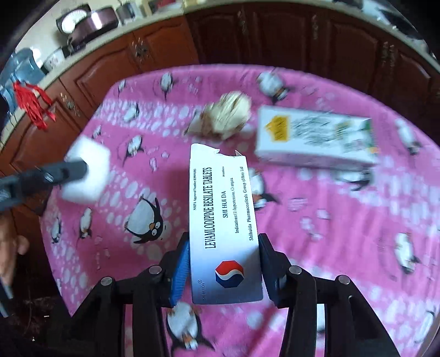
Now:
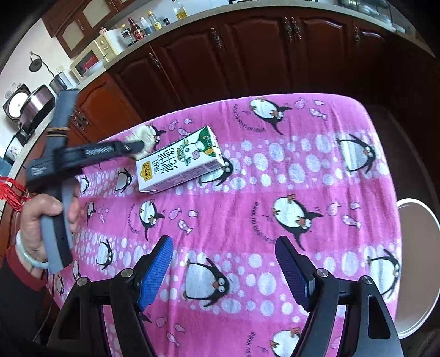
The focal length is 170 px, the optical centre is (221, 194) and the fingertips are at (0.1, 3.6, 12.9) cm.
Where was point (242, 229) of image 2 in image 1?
[371, 255]
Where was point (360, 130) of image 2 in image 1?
out of view
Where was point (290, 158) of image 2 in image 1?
[414, 196]
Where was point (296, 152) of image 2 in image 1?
[418, 193]
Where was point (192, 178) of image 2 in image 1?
[329, 167]
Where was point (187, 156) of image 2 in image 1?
[347, 141]
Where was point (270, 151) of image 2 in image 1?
[403, 179]
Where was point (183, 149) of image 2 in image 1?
[344, 129]
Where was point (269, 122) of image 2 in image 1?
[406, 150]
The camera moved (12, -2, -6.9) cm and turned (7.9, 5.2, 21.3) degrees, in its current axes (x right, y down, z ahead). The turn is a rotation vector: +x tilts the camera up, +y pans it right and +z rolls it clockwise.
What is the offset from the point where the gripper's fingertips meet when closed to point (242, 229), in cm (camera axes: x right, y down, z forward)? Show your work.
Same point in image 1: (371, 255)
Lens distortion: too large to triangulate
Estimated depth ≈ 17.9 cm
Right of the camera = (x − centre x) × depth ÷ focal length = (242 − 221) × 17.9 ÷ 170 = 2.2 cm
Down from the camera = (y − centre y) × depth ÷ focal length = (229 − 194) × 17.9 ÷ 170 = 3.7 cm
From the fingertips = (right, down, depth) − fingertips = (2.2, 3.7, 17.9) − (0.1, 3.6, 12.9) = (2.1, 0.1, 5.0) cm
Between the fingers? no
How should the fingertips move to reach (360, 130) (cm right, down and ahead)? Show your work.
Same point in image 1: out of view, so can't triangulate
Estimated depth ≈ 15.6 cm
Right of the camera ≈ 18.3 cm
Down from the camera ≈ -8.5 cm
From the fingertips = (right, down, depth) − fingertips = (18.3, -8.5, 15.6) − (0.1, 3.6, 12.9) = (18.2, -12.1, 2.7) cm
Between the fingers? no
